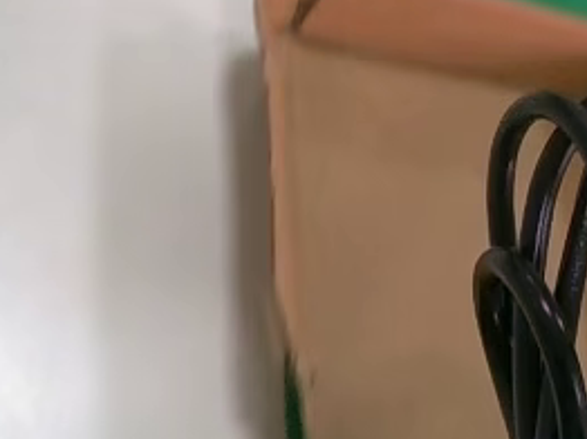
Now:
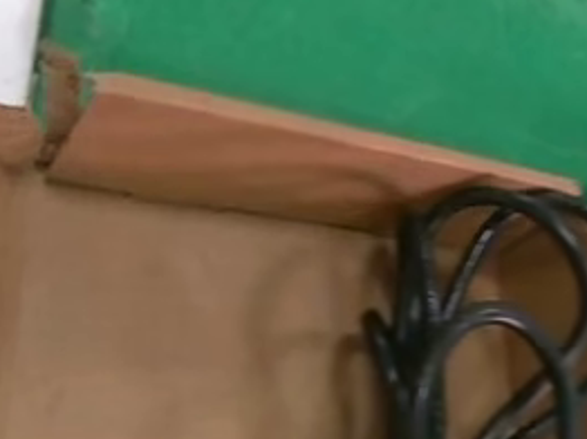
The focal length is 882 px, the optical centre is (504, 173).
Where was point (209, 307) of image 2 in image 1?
[402, 122]
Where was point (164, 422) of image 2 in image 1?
[385, 190]
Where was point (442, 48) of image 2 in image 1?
out of view
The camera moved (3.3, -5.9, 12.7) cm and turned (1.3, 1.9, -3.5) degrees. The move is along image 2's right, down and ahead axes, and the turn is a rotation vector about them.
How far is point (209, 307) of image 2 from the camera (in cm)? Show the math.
Same point in image 1: (402, 122)
Lens distortion: small
With the camera's turn undone = (402, 122) rotated by (-1.3, -1.9, 3.5) degrees = (375, 135)
Disparity in y = 135 - 307 = -172 px
Pixels from centre = 135 - 173 = -38 px
Depth = (focal length × move down - pixels from centre × move ahead) / disparity = (882 × (-5.9) - (-38) × 12.7) / (-172) = (-5203.8 - (-482.6)) / (-172) = -4721.2 / (-172) = 27.4 cm
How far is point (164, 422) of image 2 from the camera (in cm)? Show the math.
Same point in image 1: (385, 190)
Lens distortion: small
With the camera's turn undone = (385, 190) rotated by (-1.3, -1.9, 3.5) degrees = (354, 202)
Disparity in y = 202 - 422 = -220 px
Pixels from centre = 202 - 173 = 29 px
Depth = (focal length × move down - pixels from centre × move ahead) / disparity = (882 × (-5.9) - 29 × 12.7) / (-220) = (-5203.8 - 368.3) / (-220) = -5572.1 / (-220) = 25.3 cm
